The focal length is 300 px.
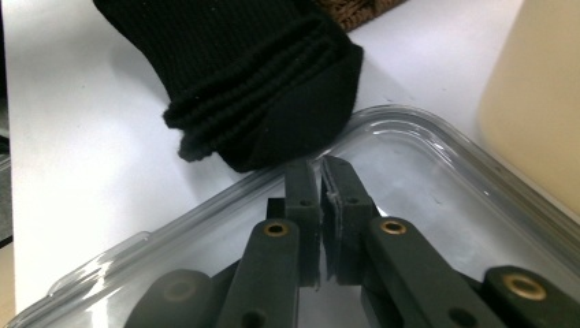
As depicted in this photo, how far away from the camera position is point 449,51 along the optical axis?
0.15 metres

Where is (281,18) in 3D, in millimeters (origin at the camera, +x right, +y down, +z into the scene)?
(-3, -57, 115)

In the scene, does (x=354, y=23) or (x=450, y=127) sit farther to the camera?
(x=354, y=23)

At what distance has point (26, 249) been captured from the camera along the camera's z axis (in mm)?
129

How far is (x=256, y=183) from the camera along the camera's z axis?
125 millimetres

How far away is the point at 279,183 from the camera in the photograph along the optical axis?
0.12m

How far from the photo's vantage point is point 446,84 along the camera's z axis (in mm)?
137

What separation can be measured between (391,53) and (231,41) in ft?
0.28

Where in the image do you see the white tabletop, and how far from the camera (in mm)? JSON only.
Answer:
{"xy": [82, 137], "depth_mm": 160}

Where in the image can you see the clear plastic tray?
(438, 198)

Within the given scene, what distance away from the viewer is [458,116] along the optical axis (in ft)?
0.42

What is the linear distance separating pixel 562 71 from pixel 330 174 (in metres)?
0.07

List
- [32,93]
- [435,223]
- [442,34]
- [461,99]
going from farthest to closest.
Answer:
[32,93], [442,34], [461,99], [435,223]

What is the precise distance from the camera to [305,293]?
95 mm

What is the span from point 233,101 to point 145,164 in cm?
6.0

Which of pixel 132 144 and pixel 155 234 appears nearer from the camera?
pixel 155 234

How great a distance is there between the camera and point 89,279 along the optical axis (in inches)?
4.53

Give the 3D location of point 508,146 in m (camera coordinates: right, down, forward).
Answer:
(0.080, -0.006, 0.107)

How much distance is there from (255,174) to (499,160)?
0.316 ft
